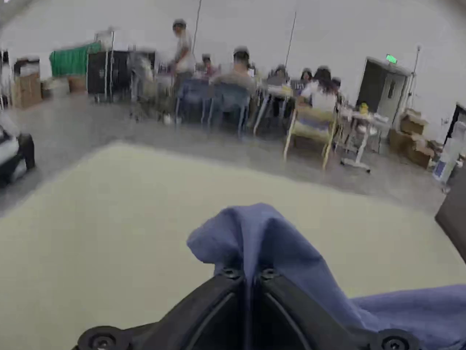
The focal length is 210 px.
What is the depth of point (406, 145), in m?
4.313
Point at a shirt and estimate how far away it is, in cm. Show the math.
Location: (321, 101)
Endpoints: (304, 86), (334, 108)
Apparent size = √((334 − 304)² + (108 − 86)²) = 37 px
Physical size ≈ 43.4 cm
Depth = focal length × physical size ÷ apparent size = 210 × 43.4 ÷ 37 = 246.3 cm
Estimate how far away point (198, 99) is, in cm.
284.9
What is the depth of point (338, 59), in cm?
462.2
